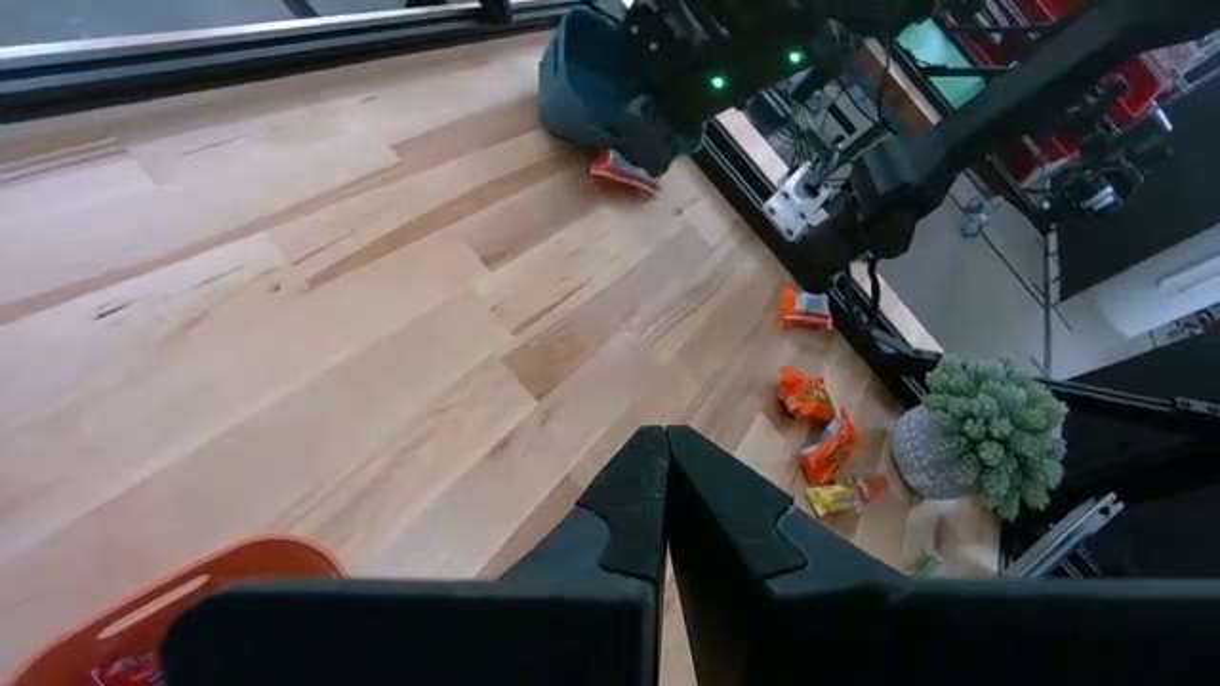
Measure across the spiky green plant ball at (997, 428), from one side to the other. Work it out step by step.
Actual size ≈ 11.0 cm
Opposite edges: (956, 473), (1039, 384)
Size in the image = √((1039 − 956)² + (473 − 384)²) = 122 px
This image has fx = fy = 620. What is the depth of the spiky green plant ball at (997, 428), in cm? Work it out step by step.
Depth = focal length × actual size / size in the image = 620 × 11.0 / 122 = 55.9 cm
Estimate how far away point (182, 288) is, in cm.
30.8
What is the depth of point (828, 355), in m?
0.64
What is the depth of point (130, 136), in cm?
32.8
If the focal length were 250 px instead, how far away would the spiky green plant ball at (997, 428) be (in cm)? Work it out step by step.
Depth = focal length × actual size / size in the image = 250 × 11.0 / 122 = 22.5 cm
